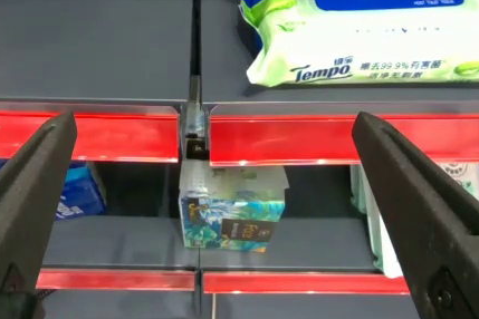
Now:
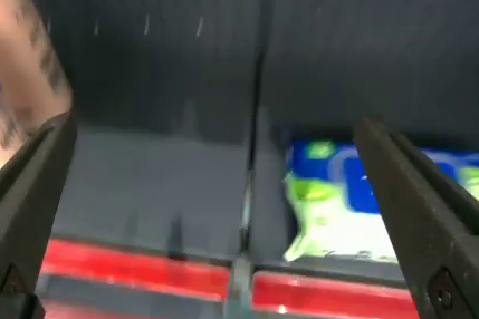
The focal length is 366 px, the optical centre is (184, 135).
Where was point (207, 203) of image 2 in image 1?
[145, 52]
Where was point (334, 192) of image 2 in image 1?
out of view
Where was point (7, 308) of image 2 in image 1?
on the gripper
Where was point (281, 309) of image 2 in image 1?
[248, 164]
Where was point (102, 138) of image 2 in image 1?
[9, 2]
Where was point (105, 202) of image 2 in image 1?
[13, 62]
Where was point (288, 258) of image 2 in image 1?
[251, 80]
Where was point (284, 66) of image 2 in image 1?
out of view
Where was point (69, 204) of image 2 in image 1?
out of view
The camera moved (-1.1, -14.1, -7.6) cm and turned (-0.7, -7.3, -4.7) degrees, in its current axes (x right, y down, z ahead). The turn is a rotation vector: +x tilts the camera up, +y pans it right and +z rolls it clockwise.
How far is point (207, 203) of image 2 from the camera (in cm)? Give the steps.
In image 1: (145, 52)
Lens distortion: small
With the camera's turn undone = (145, 52) rotated by (0.7, 7.3, 4.7) degrees = (199, 47)
Shift in y = 47 - 203 = -156 px
Pixels from centre = 47 - 135 = -88 px
Depth = (focal length × move down - pixels from centre × move ahead) / shift = (366 × (-14.1) - (-88) × (-7.6)) / (-156) = (-5160.6 - 668.8) / (-156) = -5829.4 / (-156) = 37.4 cm
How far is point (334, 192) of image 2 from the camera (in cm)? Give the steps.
In image 1: out of view, so can't triangulate
Estimated depth ≈ 31.7 cm
